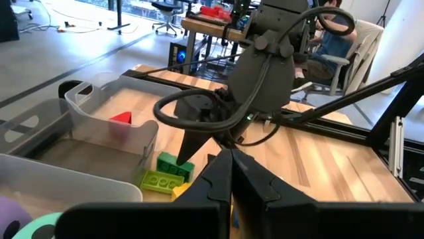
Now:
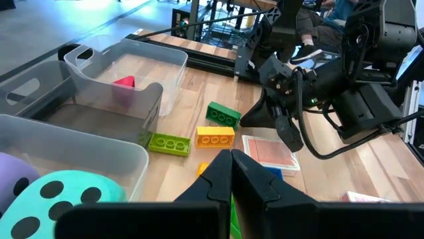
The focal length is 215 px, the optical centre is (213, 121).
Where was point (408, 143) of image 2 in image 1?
[397, 176]
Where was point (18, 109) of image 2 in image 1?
[13, 145]
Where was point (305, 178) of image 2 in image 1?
hidden
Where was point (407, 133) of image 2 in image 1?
[396, 167]
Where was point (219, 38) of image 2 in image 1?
[214, 70]
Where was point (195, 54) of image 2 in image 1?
[191, 89]
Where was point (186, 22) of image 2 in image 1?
[183, 54]
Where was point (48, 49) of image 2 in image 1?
[47, 78]
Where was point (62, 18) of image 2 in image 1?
[63, 49]
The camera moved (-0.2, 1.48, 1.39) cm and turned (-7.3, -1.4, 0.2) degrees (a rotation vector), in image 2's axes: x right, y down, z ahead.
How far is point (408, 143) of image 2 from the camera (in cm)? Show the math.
Match in image 1: (397, 176)
Lens distortion: small
With the camera's turn undone = (397, 176) rotated by (7.3, 1.4, -0.2) degrees = (402, 148)
Disparity in x = 402 − 408 = -6 px, too small to triangulate
Depth by eye ≈ 49.2 cm
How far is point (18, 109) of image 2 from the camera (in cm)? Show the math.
Match in image 1: (13, 145)
Lens distortion: small
With the camera's turn undone = (13, 145) rotated by (7.3, 1.4, -0.2) degrees = (24, 118)
Disparity in y = 118 − 109 = 9 px, too small to triangulate
Depth by eye ≈ 30.4 cm
